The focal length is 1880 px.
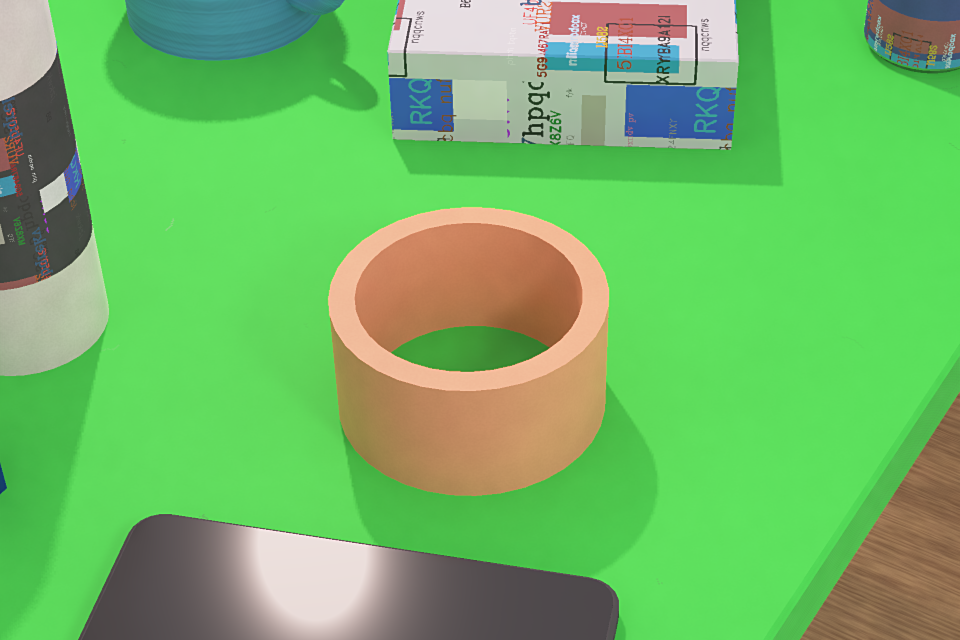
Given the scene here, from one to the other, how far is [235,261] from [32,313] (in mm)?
90

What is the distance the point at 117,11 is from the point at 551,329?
29.9cm

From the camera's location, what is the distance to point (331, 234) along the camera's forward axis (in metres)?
0.727

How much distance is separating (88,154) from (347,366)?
0.212 metres

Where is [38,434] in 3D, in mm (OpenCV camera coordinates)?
(-152, 40, 648)

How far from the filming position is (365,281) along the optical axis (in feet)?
2.098

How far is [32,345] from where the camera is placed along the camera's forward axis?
0.662 m

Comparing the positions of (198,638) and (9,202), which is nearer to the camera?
(198,638)

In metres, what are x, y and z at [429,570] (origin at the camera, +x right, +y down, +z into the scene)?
(-0.016, 0.078, 0.587)

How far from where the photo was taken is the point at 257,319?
0.690 m

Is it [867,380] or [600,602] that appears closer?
[600,602]

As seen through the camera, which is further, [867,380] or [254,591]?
[867,380]

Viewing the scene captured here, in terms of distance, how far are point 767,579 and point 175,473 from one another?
0.200 metres

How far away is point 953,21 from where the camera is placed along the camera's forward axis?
0.779m

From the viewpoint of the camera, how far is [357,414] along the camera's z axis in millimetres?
624

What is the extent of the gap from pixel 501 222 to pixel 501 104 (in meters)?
0.115

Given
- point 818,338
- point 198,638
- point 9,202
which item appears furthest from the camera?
point 818,338

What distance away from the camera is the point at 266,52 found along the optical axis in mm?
823

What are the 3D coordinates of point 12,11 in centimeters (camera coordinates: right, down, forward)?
(-14.6, -9.6, 58.6)

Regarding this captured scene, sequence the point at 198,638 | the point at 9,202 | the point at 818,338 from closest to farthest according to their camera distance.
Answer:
the point at 198,638, the point at 9,202, the point at 818,338

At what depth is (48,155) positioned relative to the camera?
2.043 ft

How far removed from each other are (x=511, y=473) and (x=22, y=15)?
214 millimetres

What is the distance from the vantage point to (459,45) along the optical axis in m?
0.745
